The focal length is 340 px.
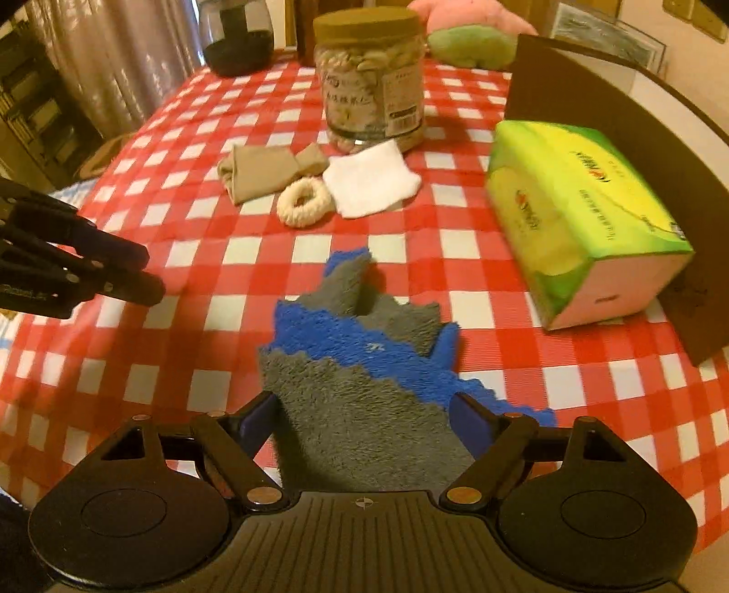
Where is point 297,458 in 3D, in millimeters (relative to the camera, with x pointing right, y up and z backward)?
(-27, -57, -127)

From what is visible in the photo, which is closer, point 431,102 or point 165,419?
point 165,419

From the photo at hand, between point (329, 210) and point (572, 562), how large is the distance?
0.860 ft

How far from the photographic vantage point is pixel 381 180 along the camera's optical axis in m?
0.27

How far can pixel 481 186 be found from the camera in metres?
0.27

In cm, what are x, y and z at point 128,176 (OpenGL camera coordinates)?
(-28.4, 16.8, -31.4)

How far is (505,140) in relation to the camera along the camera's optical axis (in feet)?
0.63

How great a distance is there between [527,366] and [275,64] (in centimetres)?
60.2

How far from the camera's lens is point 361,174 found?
0.28m

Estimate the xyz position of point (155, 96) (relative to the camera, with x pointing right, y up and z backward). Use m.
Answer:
(-1.094, 1.148, -1.260)

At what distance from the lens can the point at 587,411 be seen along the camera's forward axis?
0.557ft

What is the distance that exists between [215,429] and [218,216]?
0.773ft

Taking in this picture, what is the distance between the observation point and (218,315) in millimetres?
216

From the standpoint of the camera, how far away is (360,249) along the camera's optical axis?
22.4cm

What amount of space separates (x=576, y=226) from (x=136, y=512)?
19.4cm

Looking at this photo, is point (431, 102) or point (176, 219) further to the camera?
point (431, 102)

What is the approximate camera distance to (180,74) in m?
1.17

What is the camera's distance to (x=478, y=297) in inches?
8.45

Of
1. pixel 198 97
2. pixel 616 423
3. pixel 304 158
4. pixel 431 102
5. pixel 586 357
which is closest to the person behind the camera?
pixel 616 423

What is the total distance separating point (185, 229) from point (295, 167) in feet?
0.36

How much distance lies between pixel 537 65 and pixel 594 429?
343mm

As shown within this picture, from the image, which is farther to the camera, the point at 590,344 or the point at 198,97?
the point at 198,97

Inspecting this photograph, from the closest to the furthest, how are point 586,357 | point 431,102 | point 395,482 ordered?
point 395,482 < point 586,357 < point 431,102
